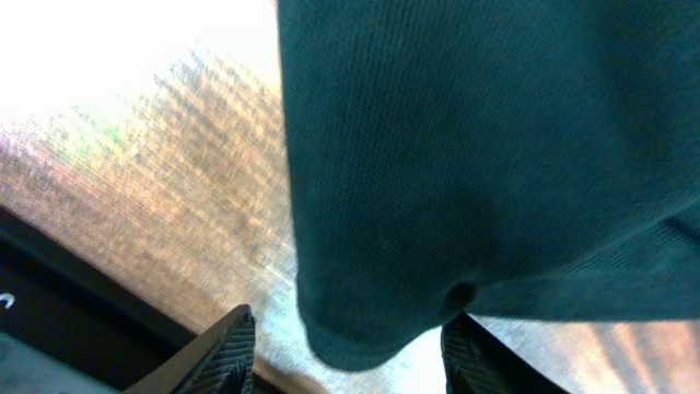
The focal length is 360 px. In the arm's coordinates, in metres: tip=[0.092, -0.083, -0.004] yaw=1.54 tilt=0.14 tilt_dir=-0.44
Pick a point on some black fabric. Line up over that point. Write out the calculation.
Black fabric: pixel (492, 116)
Going straight down, the gripper lands at: (347, 323)
Gap right in the picture ≈ 0.025 m
Gap up in the picture ≈ 0.059 m
Picture right, in the arm's axes = (cos(yaw), sin(yaw)) = (cos(1.54), sin(1.54)) = (0.031, 1.000)
Picture up, in the arm's axes = (-sin(yaw), cos(yaw)) = (-1.000, 0.031)
Move = gap right × picture right + gap up × picture up = 0.025 × (0.031, 1.000) + 0.059 × (-1.000, 0.031) = (-0.058, 0.027) m
Target = tip + move = (0.092, -0.083) + (-0.058, 0.027) = (0.034, -0.056) m
Length of the move = √((-0.058)² + 0.027²) = 0.064 m
Already lined up (within 0.02 m)? 0.064 ≥ 0.02, so no
